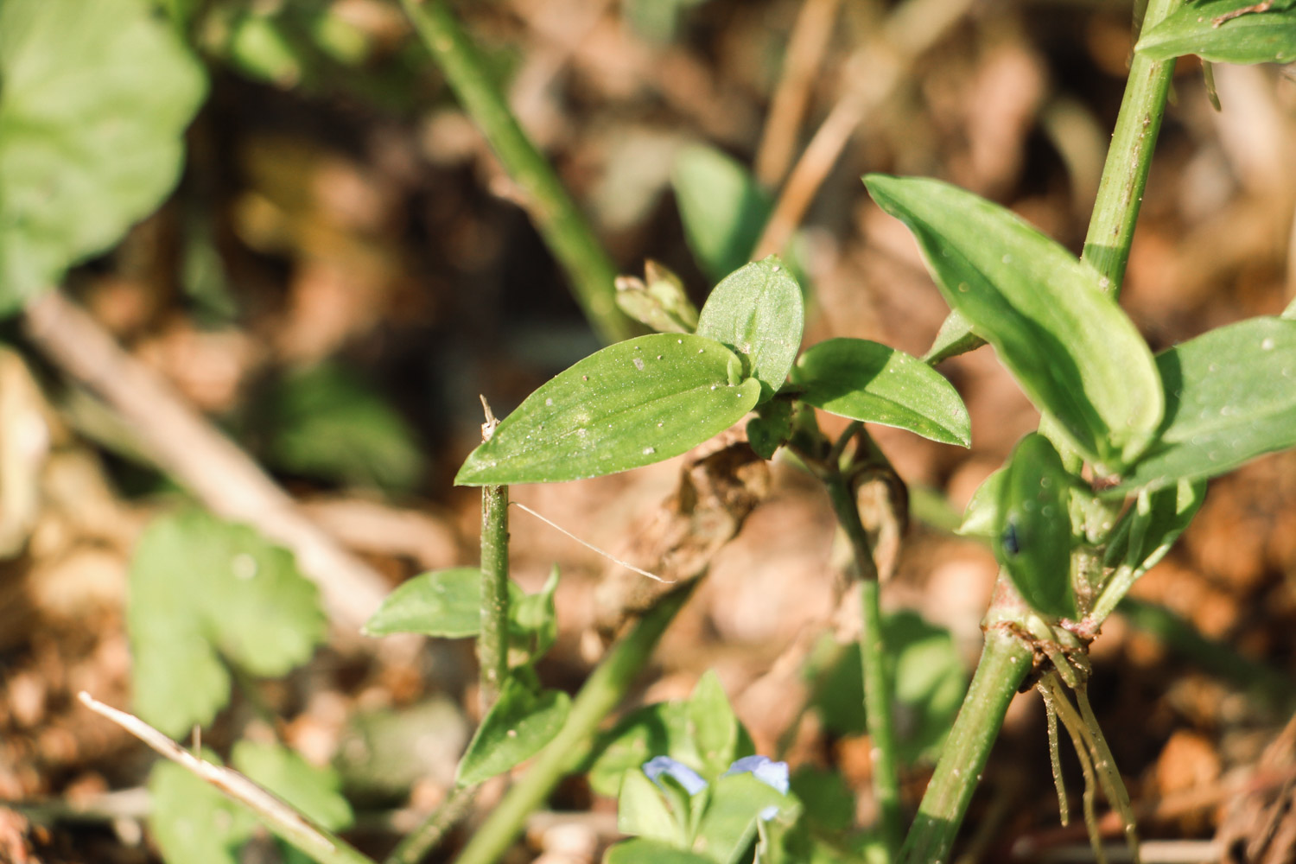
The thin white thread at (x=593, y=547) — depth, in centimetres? 14 cm
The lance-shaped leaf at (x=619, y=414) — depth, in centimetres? 13 cm
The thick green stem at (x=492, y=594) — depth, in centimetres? 14 cm
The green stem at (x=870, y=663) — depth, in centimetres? 16 cm
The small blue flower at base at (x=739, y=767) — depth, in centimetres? 14 cm
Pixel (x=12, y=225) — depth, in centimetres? 23 cm
